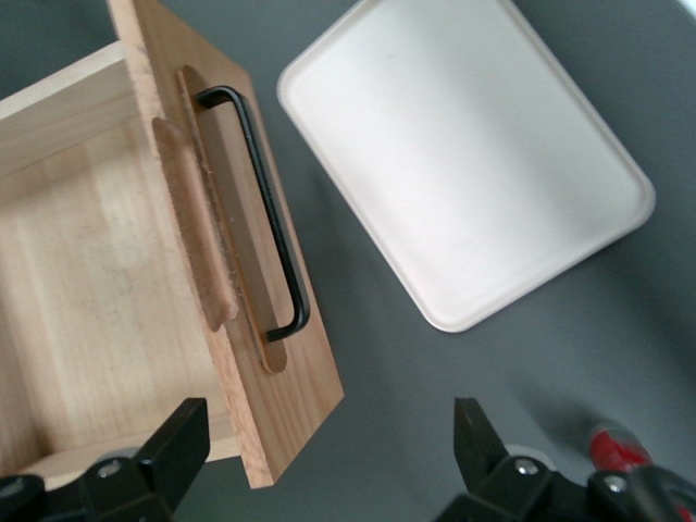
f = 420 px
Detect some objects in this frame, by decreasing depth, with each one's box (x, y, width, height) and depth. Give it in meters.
white rectangular tray: [278, 0, 377, 332], 0.472 m
red cylindrical object: [591, 425, 61, 47], 0.433 m
wooden drawer: [0, 0, 343, 488], 0.360 m

